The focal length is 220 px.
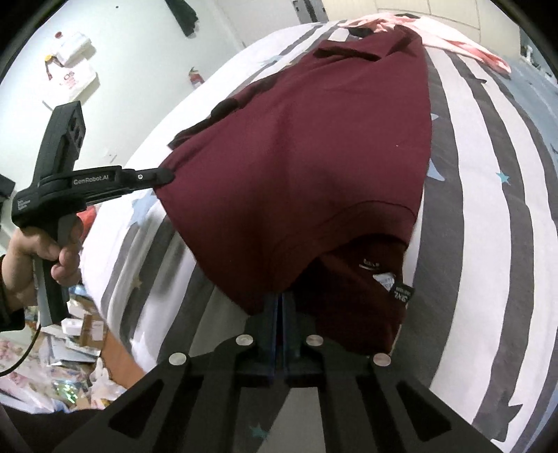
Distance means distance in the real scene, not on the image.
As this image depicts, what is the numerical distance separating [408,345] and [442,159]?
0.570ft

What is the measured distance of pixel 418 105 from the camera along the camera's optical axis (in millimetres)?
184

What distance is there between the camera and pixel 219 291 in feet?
0.61

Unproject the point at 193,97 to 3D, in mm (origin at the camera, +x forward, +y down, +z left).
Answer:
(518, -448, 265)

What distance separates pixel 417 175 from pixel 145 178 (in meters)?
0.27

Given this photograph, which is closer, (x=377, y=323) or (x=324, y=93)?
(x=377, y=323)

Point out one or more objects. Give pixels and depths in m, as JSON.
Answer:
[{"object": "shirt", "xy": [314, 146], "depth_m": 0.185}]

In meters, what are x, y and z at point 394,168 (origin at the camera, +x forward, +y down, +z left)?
(0.154, -0.061, -0.097)

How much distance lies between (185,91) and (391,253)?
7.190 ft

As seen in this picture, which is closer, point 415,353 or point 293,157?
point 415,353

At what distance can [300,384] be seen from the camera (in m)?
0.07

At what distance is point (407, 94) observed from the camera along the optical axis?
0.19 m

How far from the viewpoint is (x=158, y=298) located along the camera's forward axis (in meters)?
0.21

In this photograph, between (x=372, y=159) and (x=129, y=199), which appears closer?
(x=372, y=159)

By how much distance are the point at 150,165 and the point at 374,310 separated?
1.546 feet

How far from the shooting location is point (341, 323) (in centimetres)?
12.6

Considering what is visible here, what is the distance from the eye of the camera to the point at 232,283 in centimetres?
16.9

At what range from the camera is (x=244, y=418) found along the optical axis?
0.415 feet
